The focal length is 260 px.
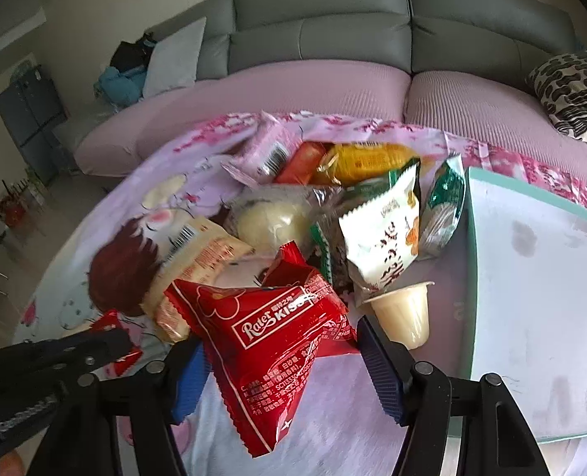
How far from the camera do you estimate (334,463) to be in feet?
0.33

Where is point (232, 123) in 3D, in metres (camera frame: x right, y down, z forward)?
(-0.106, -0.205, 0.413)

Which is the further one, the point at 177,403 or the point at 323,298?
the point at 323,298

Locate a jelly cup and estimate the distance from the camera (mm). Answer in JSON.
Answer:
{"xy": [403, 313], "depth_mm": 130}

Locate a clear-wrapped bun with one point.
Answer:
[274,218]

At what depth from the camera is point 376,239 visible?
13.4cm

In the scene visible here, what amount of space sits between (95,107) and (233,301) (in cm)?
173.2

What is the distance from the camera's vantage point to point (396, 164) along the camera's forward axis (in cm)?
20.4

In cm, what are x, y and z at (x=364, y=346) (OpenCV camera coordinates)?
(3.0, 4.5, 9.6)

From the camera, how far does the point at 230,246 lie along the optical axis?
16.8 centimetres

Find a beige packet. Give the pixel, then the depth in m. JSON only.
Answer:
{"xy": [199, 255], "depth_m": 0.163}

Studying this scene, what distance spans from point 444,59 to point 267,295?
949 mm

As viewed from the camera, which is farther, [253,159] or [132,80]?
[132,80]

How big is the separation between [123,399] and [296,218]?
15.4 centimetres

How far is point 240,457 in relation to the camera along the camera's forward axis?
108 millimetres

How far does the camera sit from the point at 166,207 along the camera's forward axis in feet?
0.88

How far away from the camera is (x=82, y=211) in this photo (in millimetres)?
1263

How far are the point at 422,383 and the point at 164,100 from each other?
1146 millimetres

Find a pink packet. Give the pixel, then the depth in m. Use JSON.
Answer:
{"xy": [274, 152], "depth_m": 0.254}

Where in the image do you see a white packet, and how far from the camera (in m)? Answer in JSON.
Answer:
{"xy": [382, 239], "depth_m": 0.136}

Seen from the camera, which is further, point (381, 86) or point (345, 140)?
point (381, 86)

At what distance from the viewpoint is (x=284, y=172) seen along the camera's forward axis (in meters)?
0.21
